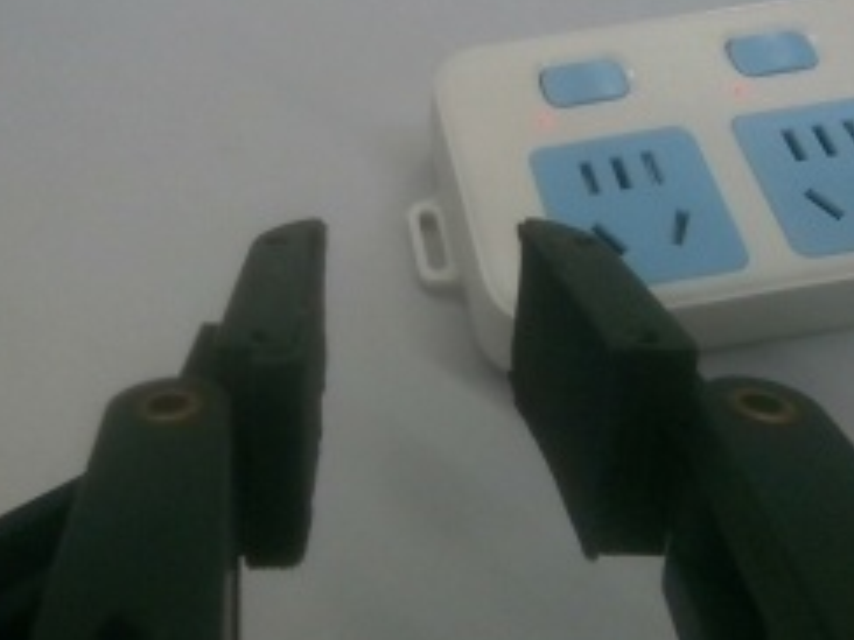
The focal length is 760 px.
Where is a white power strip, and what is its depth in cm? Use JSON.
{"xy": [824, 152], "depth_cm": 15.1}
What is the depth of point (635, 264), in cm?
14.2
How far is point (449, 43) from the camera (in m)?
0.215
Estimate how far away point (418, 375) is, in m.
0.165
